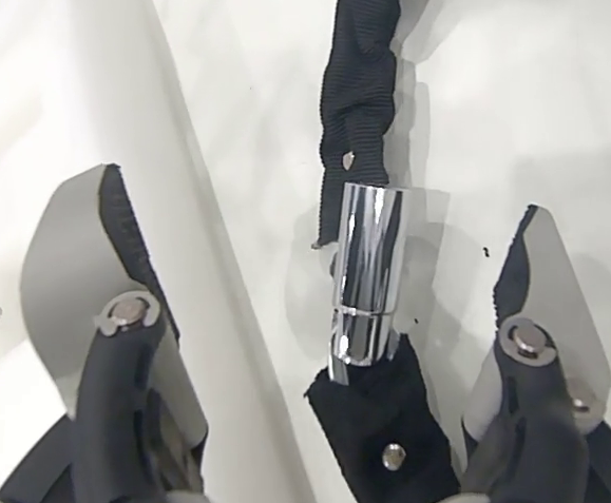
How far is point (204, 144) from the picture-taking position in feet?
0.723

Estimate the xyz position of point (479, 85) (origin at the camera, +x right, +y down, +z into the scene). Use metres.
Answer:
(0.054, -0.052, 0.152)

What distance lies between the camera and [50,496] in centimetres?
8.1

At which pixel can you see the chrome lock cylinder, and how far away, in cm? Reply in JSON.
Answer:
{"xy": [366, 277], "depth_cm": 13.6}

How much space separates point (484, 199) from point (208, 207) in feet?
0.374

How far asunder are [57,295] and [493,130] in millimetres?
124

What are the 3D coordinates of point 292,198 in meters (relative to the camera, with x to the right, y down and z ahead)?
(-0.005, -0.020, 0.190)

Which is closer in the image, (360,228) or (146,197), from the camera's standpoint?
(360,228)

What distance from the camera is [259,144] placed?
0.203 m

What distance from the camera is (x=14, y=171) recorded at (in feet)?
0.810

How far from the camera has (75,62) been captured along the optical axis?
0.669 ft

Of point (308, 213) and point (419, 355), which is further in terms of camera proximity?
point (308, 213)

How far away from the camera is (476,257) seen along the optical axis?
14.9 centimetres

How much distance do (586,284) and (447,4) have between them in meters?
0.099

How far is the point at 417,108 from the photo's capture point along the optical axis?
163 millimetres

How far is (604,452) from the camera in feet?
0.272

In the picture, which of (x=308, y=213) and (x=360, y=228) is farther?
(x=308, y=213)
